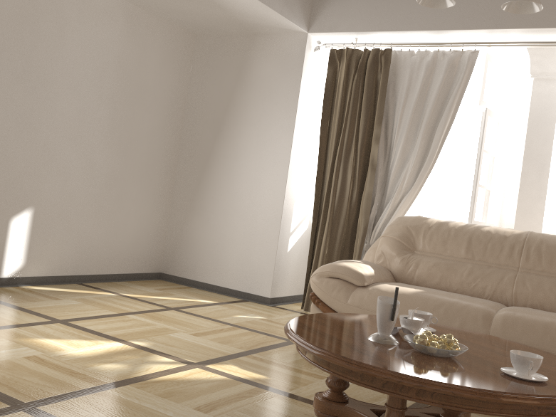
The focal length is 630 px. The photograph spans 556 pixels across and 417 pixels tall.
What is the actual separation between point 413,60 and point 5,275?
11.3 feet

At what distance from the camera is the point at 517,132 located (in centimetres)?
521

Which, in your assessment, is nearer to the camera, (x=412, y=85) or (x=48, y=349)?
(x=48, y=349)

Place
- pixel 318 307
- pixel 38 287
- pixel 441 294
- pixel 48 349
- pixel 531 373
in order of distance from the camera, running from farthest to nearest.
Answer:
pixel 38 287 > pixel 318 307 > pixel 441 294 > pixel 48 349 > pixel 531 373

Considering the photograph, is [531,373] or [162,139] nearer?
[531,373]

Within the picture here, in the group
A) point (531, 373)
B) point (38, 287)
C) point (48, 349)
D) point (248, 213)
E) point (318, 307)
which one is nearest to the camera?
point (531, 373)

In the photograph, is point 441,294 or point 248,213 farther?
point 248,213

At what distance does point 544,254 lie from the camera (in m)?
3.69

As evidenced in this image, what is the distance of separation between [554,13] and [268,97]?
232 centimetres

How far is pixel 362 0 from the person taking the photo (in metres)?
5.02

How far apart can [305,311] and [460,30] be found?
2509mm

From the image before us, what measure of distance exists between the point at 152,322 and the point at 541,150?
123 inches

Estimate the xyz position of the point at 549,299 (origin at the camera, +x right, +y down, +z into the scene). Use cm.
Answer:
(152, 51, 355)

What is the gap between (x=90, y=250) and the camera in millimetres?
5111

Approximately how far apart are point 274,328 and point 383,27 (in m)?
2.46

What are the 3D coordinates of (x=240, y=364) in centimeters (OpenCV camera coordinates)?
(-19, 80, 327)

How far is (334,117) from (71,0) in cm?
222

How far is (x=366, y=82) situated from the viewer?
5.06m

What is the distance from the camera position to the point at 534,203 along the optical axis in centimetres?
477

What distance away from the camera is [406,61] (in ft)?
16.4

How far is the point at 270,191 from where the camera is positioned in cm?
533

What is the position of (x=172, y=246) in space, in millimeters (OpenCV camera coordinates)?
(-970, 349, 5832)

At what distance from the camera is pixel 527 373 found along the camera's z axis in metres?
2.08
